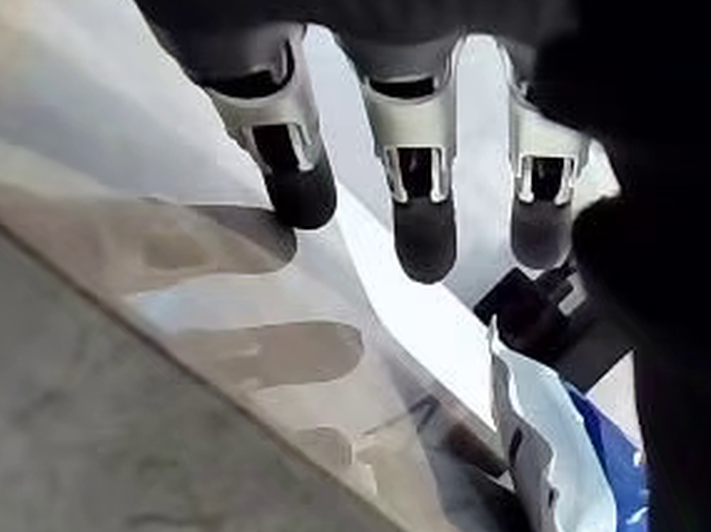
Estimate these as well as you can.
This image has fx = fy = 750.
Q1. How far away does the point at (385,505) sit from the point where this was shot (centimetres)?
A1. approximately 7.0 cm

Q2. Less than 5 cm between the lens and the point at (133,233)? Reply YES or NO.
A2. NO

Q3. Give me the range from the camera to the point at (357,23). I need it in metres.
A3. approximately 0.080 m

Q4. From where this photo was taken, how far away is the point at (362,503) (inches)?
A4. approximately 2.7 in

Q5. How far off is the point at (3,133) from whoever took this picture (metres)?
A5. approximately 0.078 m

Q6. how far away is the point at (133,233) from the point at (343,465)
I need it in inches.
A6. approximately 1.2 in

